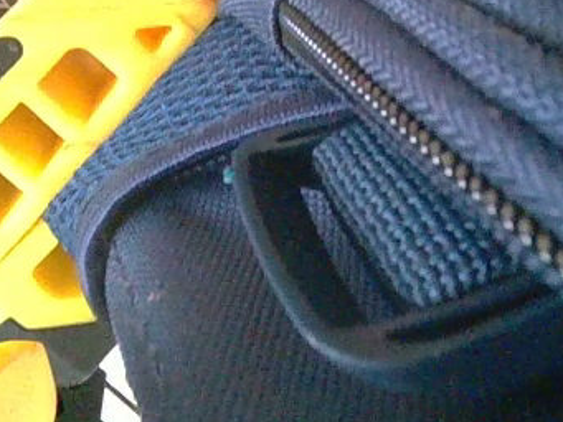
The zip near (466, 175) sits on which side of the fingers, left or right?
Easy: right.
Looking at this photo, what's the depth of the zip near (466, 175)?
The depth is 6.3cm.
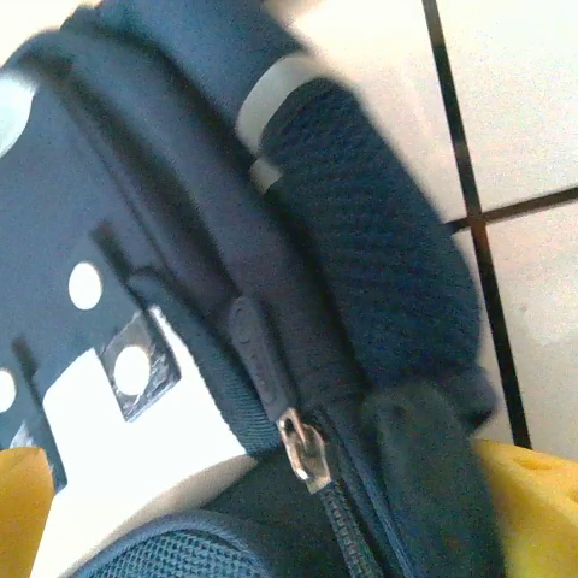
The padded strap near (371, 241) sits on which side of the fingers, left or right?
Easy: right.
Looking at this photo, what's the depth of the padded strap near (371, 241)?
The depth is 11.1cm.
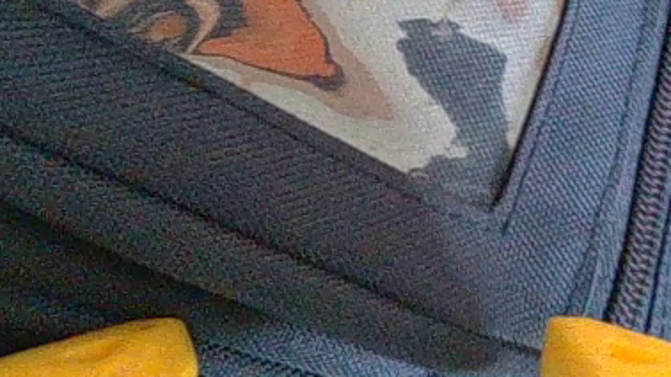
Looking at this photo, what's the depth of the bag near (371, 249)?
The depth is 10.1cm.
